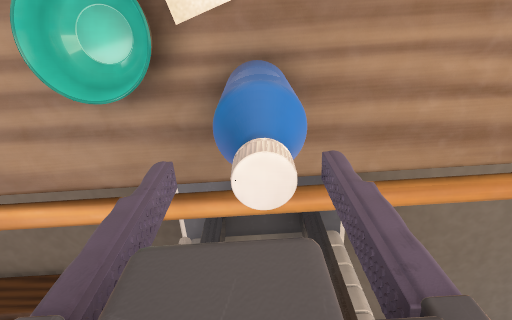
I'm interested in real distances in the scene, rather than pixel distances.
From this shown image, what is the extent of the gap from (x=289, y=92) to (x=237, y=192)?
0.094 metres

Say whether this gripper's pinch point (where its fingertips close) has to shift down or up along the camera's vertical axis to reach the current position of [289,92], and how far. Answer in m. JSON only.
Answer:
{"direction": "up", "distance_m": 0.053}

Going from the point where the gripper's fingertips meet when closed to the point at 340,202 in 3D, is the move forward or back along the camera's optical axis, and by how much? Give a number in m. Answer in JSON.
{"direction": "back", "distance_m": 0.036}

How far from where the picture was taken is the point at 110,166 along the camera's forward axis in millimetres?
389

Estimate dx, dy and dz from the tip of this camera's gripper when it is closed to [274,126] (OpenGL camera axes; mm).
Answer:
(15, 26, -14)

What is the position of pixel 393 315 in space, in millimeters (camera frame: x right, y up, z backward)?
(38, -43, -83)

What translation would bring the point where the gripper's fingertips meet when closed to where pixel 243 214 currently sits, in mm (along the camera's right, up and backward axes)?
(-12, -68, -238)

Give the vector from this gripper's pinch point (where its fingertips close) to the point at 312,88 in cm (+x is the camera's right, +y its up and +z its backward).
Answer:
(7.0, 8.8, -18.3)

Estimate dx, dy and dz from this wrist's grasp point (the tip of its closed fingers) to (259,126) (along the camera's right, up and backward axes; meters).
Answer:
(0.006, 0.025, -0.012)

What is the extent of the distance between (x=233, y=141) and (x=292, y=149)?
0.125 ft

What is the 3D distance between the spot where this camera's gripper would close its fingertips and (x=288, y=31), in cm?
21.7

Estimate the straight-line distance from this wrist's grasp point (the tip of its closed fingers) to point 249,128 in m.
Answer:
0.028

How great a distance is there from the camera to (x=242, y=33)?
32.6cm

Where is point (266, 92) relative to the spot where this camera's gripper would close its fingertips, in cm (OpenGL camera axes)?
(1.1, 5.1, -3.5)

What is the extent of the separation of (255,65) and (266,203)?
0.575ft

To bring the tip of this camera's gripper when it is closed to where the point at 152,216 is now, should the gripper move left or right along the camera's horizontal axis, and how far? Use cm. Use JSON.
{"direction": "left", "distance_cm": 4.0}

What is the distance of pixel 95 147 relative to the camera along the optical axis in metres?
0.378

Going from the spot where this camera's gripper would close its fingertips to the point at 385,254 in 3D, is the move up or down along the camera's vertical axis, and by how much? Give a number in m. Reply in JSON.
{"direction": "down", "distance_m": 0.023}

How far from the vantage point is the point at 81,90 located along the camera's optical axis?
0.310 metres

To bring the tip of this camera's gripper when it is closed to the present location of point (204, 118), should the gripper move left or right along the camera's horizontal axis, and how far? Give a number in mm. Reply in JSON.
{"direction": "left", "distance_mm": 58}
